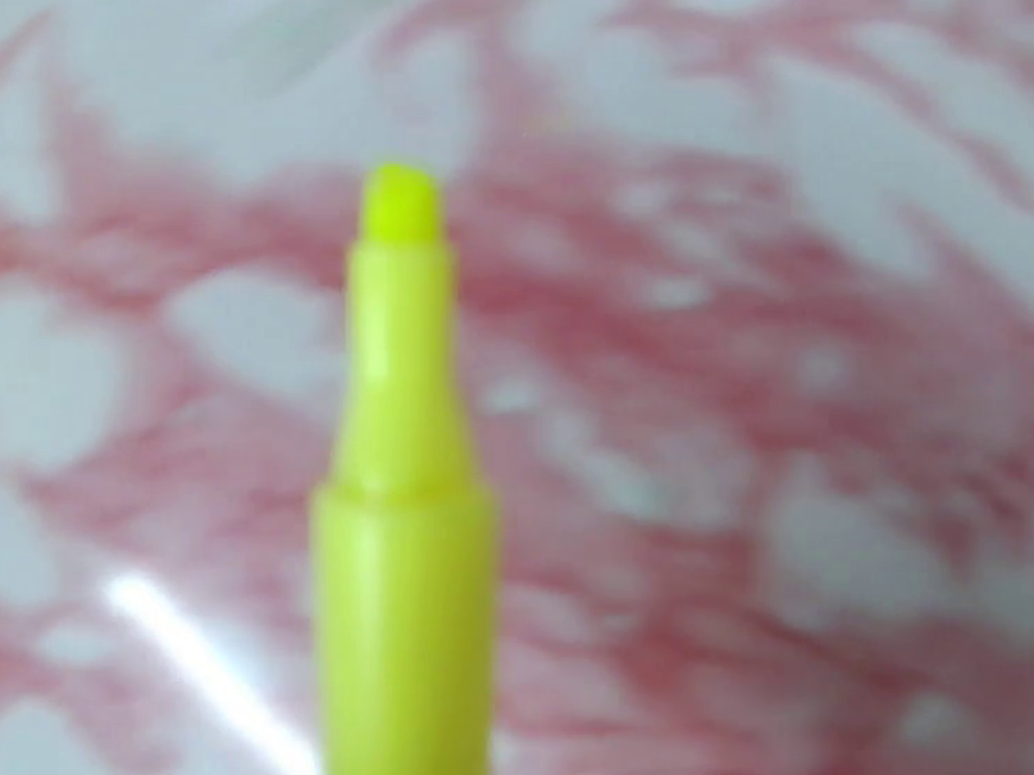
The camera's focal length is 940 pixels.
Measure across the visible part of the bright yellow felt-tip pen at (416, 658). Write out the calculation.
Physical size: about 1.5 cm
Endpoints: (318, 658), (491, 658)
Size in the image = 491 - 318 = 173 px
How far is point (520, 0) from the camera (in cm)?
18.1
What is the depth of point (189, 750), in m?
0.183
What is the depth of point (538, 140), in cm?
17.6
